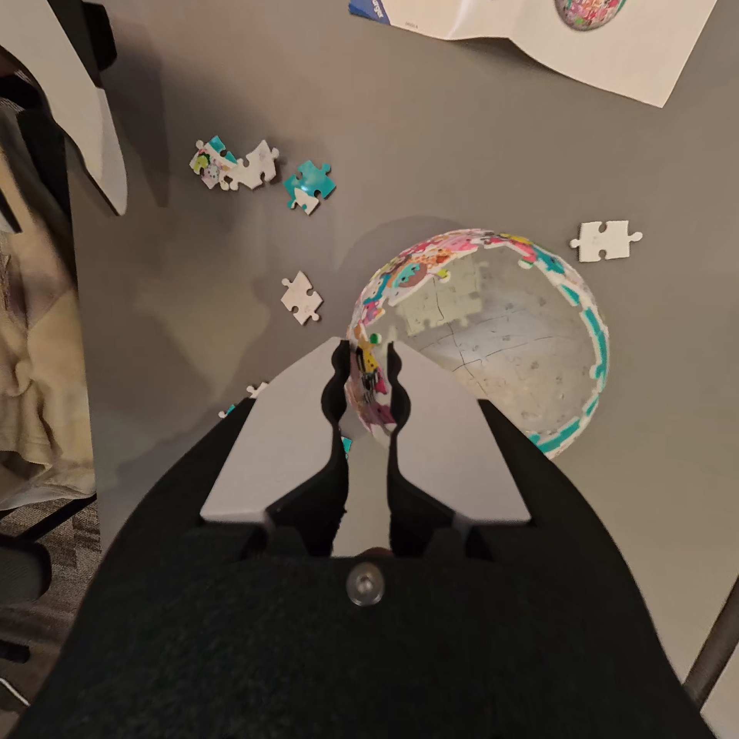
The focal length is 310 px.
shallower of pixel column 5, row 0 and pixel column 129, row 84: pixel column 5, row 0
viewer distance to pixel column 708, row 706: 0.284 metres
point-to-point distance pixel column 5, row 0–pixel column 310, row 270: 0.169 metres
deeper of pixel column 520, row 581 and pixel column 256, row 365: pixel column 256, row 365
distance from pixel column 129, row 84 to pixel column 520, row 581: 0.355 metres
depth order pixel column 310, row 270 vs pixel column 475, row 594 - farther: pixel column 310, row 270
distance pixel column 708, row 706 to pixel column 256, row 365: 0.512 metres
